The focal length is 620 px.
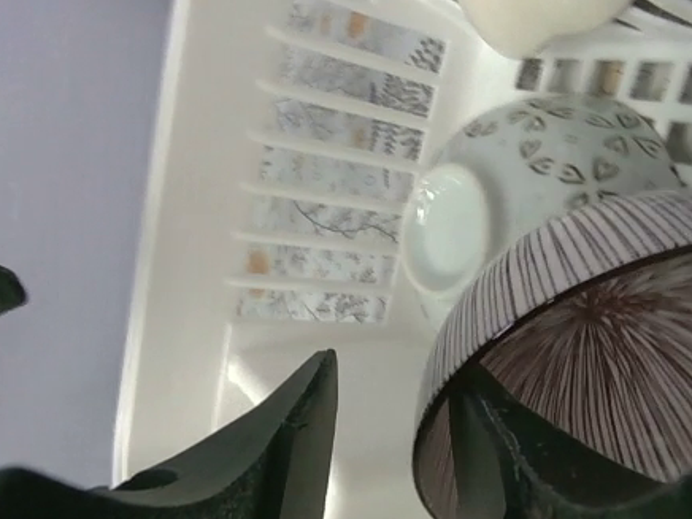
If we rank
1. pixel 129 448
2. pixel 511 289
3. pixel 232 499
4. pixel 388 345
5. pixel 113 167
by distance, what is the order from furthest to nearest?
pixel 113 167 → pixel 388 345 → pixel 129 448 → pixel 511 289 → pixel 232 499

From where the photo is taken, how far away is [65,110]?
27.24 inches

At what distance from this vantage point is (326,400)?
0.124 m

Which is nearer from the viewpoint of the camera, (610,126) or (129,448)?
(610,126)

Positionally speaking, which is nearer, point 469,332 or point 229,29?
point 469,332

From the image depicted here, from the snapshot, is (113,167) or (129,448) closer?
(129,448)

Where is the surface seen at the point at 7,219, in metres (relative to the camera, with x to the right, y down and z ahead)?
(-0.358, -0.041, 0.685)

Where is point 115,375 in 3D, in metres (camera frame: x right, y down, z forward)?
(-0.281, 0.142, 0.776)

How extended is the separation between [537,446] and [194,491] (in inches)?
1.82

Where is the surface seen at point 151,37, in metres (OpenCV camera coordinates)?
(-0.215, -0.247, 0.718)

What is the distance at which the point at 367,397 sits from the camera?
24.7cm

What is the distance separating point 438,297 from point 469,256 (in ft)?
0.071

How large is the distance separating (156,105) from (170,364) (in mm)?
539

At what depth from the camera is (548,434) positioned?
90 millimetres

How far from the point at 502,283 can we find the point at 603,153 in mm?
94

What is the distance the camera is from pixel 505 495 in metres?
0.069

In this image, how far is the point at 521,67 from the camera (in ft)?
0.884

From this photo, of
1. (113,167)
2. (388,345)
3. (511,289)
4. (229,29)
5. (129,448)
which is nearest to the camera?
(511,289)

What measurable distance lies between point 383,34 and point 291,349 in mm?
141

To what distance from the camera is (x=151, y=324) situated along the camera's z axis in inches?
10.02

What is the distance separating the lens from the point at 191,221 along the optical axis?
25.1 cm

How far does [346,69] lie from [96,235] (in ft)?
1.806

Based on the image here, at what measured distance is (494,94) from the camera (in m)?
0.281
